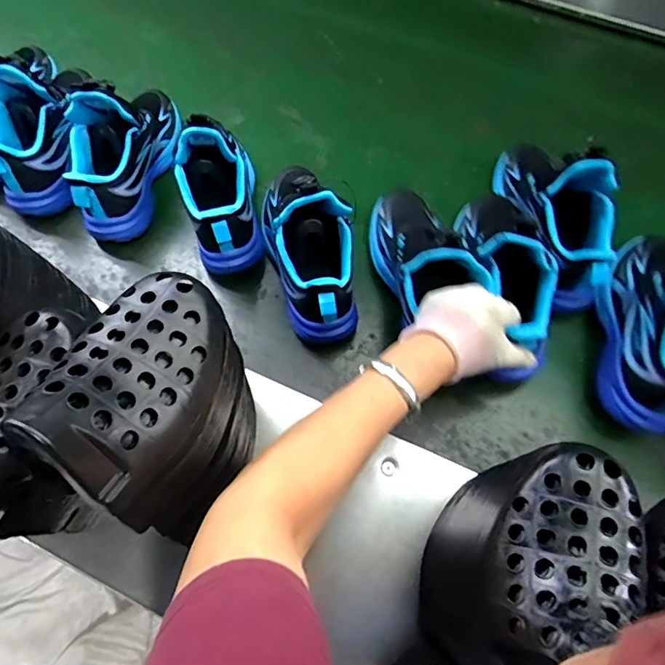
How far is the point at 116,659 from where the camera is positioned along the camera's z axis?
65.8cm

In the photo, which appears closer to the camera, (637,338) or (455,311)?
(455,311)

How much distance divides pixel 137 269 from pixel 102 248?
0.07 m

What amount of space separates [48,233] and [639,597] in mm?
710

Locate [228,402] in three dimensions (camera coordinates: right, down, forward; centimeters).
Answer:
(-7.9, 5.3, 37.5)

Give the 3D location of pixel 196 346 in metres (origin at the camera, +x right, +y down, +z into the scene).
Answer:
(-0.090, 0.009, 0.327)

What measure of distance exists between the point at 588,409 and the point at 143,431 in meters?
0.48

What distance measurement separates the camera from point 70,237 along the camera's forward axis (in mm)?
646

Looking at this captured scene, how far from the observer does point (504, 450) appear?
0.53 m

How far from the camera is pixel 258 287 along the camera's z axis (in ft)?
1.99

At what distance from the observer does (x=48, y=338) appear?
34.6cm

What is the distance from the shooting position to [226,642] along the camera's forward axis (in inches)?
7.33

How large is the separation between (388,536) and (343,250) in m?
0.29

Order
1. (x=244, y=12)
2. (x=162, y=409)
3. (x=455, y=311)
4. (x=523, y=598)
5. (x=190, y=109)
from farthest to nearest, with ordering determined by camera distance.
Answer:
(x=244, y=12)
(x=190, y=109)
(x=455, y=311)
(x=162, y=409)
(x=523, y=598)

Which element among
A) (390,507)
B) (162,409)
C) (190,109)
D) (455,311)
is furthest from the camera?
(190,109)

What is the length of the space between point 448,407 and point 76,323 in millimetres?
379

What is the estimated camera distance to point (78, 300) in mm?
485

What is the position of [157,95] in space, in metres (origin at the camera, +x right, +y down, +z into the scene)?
(-0.241, -0.327, 0.679)

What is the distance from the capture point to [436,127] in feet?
2.30

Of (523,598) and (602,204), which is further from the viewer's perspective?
(602,204)

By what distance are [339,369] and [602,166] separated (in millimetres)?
351

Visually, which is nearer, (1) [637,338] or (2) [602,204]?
(1) [637,338]

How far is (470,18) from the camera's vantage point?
970mm
